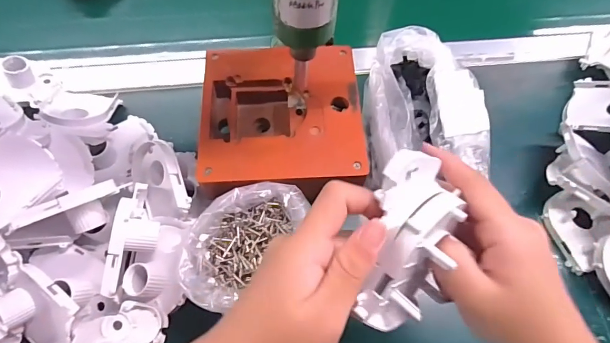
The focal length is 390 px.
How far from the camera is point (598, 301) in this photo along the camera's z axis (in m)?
0.367

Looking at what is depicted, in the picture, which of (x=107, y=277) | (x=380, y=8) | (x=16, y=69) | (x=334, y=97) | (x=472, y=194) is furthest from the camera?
(x=380, y=8)

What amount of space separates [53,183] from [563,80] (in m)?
0.568

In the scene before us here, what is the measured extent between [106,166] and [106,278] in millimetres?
138

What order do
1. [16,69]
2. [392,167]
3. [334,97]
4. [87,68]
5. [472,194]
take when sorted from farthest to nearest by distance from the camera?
1. [87,68]
2. [16,69]
3. [334,97]
4. [472,194]
5. [392,167]

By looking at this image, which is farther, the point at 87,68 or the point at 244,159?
the point at 87,68

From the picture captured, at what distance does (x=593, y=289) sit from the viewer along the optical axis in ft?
1.214

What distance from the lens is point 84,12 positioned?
0.540 meters

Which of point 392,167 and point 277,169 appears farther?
point 277,169

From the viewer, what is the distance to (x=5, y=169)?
1.047 ft

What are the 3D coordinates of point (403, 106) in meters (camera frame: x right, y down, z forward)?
(0.100, -0.066, 0.399)

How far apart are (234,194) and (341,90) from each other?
0.479ft

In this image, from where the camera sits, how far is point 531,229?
0.209m

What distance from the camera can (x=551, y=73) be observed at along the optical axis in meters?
0.495

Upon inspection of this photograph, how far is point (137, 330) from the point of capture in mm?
324

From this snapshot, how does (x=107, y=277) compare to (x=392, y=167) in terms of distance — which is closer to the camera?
(x=392, y=167)

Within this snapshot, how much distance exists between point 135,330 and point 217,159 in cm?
15.7

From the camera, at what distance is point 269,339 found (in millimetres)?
180

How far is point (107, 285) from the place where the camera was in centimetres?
30.4

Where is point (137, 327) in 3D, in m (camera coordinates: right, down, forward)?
(-0.138, 0.129, 0.325)

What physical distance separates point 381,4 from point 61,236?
0.932 meters

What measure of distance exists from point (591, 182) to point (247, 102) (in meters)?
0.348

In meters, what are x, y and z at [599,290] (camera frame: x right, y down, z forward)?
(0.276, 0.112, 0.367)
